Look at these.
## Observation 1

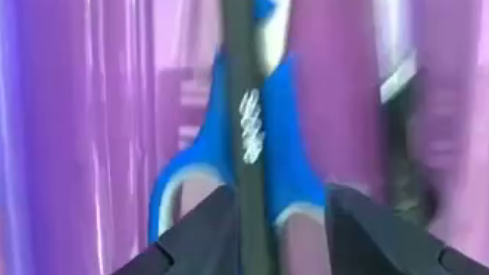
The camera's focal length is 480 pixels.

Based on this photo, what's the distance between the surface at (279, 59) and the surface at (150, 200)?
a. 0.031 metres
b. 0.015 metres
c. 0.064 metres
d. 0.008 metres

c.

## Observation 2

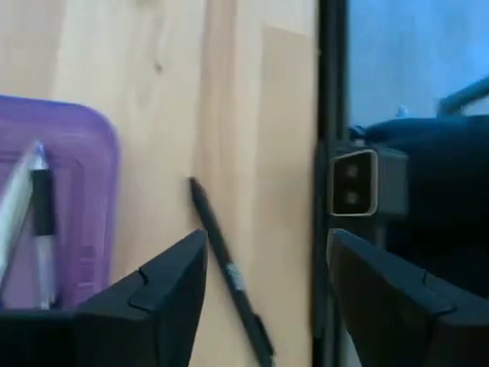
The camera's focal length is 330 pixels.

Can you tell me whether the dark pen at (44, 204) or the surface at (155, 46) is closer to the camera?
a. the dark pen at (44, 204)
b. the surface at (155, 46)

a.

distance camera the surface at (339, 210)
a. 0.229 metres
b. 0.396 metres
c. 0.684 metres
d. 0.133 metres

a.

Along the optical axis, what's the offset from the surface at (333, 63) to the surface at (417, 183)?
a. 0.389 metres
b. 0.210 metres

a.

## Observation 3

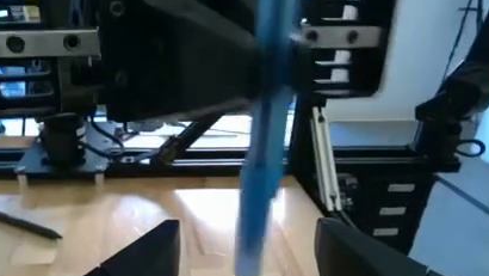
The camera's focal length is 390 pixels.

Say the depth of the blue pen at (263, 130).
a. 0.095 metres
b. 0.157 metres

a.

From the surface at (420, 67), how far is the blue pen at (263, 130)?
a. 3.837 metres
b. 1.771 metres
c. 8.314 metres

a.

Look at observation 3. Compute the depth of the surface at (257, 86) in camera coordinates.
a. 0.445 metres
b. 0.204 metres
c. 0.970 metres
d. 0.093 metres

d.

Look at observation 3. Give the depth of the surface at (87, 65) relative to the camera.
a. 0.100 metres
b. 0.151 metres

b.

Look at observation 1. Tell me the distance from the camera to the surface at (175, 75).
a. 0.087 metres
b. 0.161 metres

b.

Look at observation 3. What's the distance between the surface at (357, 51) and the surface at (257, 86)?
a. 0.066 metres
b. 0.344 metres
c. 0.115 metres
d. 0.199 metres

c.

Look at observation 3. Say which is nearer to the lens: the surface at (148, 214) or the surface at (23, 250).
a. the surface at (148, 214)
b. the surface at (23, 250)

b.

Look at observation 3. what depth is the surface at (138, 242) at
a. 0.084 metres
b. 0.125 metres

a.

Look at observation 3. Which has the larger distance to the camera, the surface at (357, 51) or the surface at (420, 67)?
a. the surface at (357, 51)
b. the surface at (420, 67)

b.

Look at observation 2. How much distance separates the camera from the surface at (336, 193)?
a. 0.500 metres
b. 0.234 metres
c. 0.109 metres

b.

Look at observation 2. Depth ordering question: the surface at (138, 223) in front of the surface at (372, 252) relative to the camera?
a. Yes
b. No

b.

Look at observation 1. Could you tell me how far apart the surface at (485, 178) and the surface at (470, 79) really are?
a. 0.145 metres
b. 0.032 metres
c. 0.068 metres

b.

